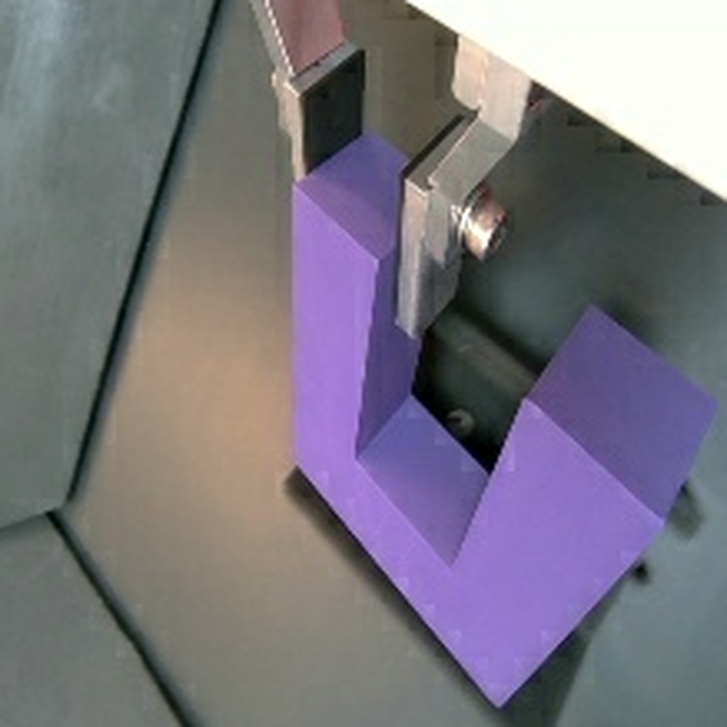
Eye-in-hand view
Estimate the camera's range to pixel <257, 622>. A rough figure will do.
about 27 centimeters
Determine whether pixel <180, 54> is located at a distance greater than 20 centimeters from the camera. Write 1 for yes and 0 for no.
1
How much distance separates the camera from pixel <210, 1>? A rough figure will do.
about 26 centimeters
In the actual world, pixel <449, 526> is how far from pixel <180, 54>? A rough figure will do.
about 22 centimeters
Please report the distance between the lens and pixel <449, 526>. A rough figure will do.
about 16 centimeters
Estimate depth: pixel <61, 682>. A rough figure will do.
about 29 centimeters
Roughly how far is pixel <257, 622> from pixel <84, 446> in the actual scene? A rough figure will do.
about 15 centimeters
What's the z-distance of pixel <84, 446> from the camera? A rough figure will do.
about 33 centimeters
